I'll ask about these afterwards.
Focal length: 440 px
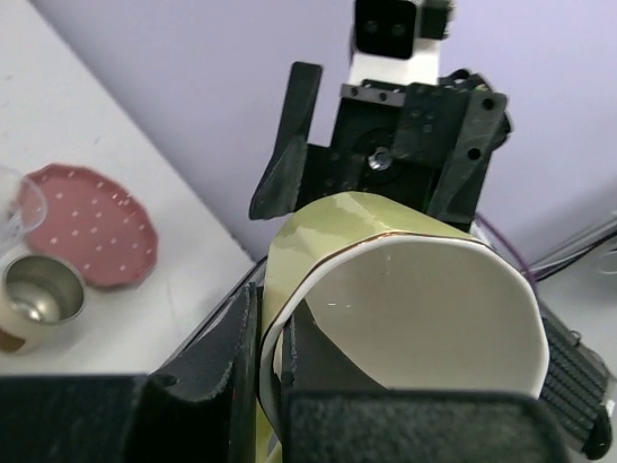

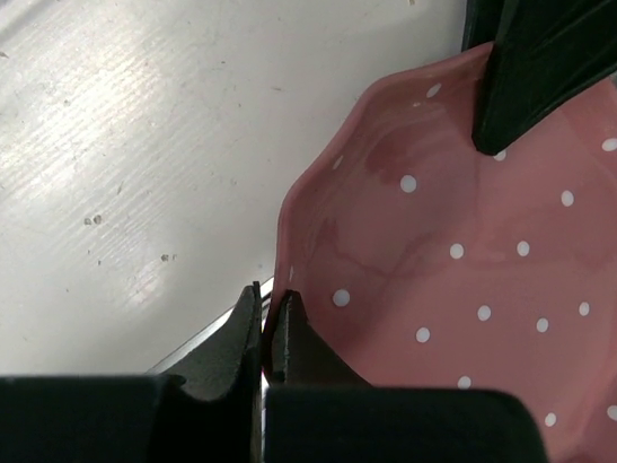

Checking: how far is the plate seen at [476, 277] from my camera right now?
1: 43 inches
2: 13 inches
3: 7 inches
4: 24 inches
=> 3
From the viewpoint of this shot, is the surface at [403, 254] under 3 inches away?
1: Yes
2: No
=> 2
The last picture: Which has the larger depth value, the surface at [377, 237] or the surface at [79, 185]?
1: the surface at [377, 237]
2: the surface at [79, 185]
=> 2
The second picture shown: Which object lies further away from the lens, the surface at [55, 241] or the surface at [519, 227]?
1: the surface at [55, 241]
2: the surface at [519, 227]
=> 1
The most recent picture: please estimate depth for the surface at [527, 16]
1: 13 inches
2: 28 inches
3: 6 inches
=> 3
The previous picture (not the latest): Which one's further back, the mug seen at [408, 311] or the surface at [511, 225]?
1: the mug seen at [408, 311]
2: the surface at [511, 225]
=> 2
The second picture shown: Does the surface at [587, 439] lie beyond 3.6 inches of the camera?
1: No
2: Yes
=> 2
